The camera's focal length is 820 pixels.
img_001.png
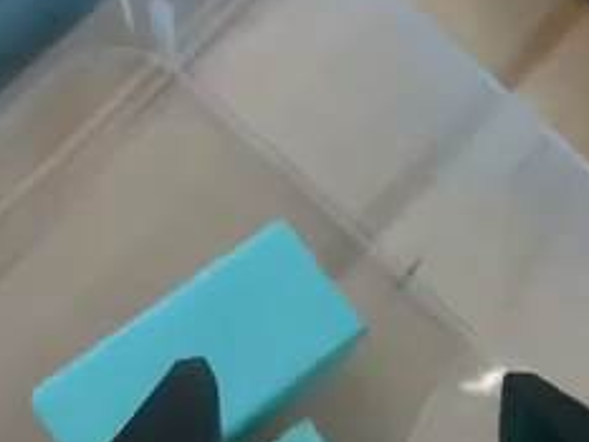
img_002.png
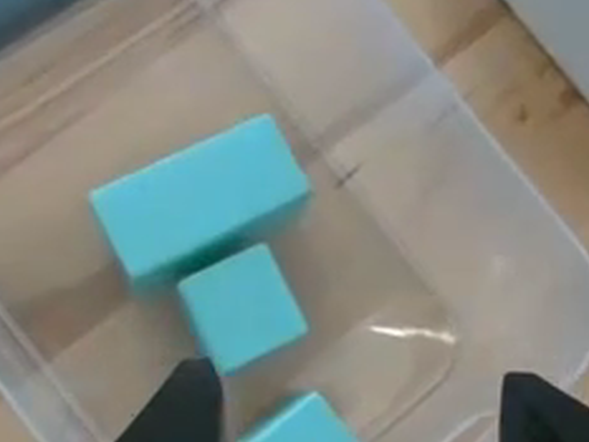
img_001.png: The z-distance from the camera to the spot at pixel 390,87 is 21.8 centimeters.
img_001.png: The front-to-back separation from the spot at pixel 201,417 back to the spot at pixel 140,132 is 12.7 centimeters.
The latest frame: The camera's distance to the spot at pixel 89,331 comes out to 26.7 centimeters.
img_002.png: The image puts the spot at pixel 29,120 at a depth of 28.1 centimeters.
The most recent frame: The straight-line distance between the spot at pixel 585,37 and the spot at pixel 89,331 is 19.8 centimeters.
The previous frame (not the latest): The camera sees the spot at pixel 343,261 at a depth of 20.3 centimeters.
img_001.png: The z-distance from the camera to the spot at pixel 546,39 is 22.4 centimeters.
